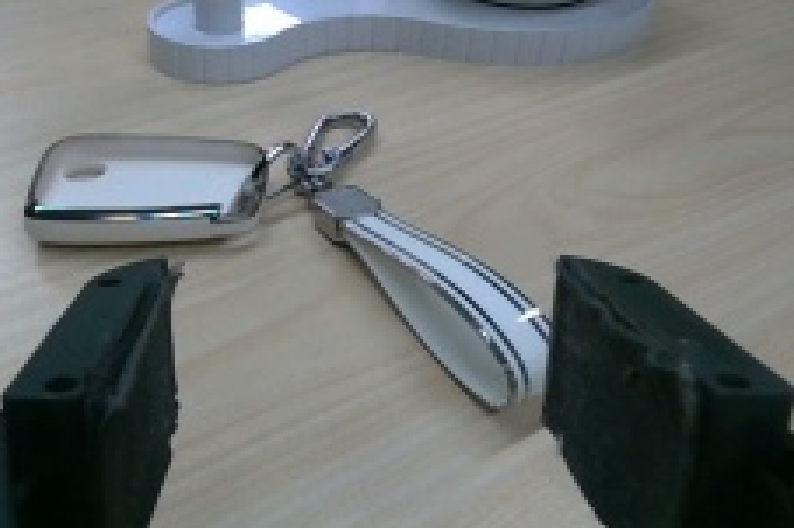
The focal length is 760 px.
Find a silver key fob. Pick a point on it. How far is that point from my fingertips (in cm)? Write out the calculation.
Where the fingertips would meet: at (373, 301), depth ≈ 11.2 cm
Silver key fob: at (127, 190), depth ≈ 21.3 cm
Ahead = object depth - fingertip depth = 21.3 - 11.2 = 10.1 cm
Right of the fingertips ≈ -5.9 cm
Down from the fingertips ≈ -2.5 cm
Straight-line distance = √(ahead² + right² + down²) = √(10.1² + (-5.9)² + (-2.5)²) = 12.0 cm
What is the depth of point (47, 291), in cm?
20.0
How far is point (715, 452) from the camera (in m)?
0.069
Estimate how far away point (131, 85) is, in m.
0.293
